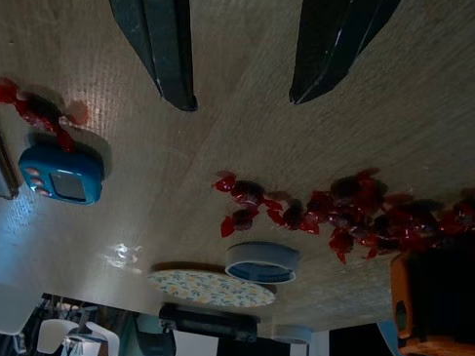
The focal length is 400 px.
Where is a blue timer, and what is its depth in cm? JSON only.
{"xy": [60, 176], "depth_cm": 29.2}
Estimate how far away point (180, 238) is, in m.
0.42
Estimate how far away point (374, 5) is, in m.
0.07
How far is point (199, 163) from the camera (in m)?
0.28
